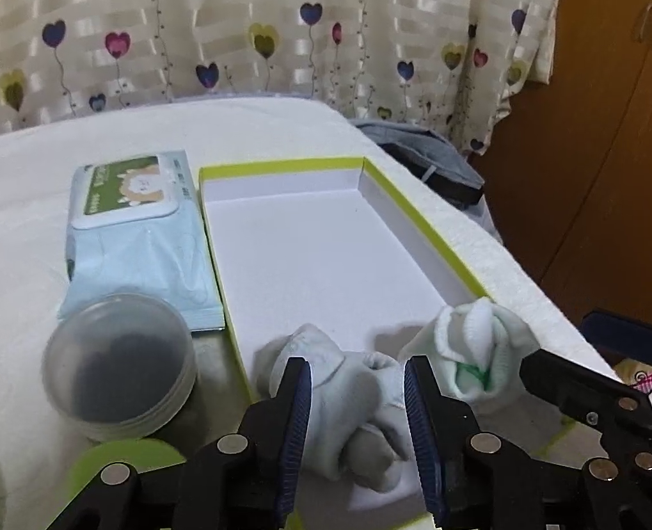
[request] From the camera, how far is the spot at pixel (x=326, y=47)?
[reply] Approximately 0.708 m
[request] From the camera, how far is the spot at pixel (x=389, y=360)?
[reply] Approximately 0.165 m
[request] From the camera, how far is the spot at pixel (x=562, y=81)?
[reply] Approximately 0.771 m
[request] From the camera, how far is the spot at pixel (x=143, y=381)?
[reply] Approximately 0.142 m
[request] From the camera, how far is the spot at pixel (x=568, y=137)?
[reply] Approximately 0.799 m
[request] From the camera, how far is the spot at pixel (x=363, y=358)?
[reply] Approximately 0.163 m
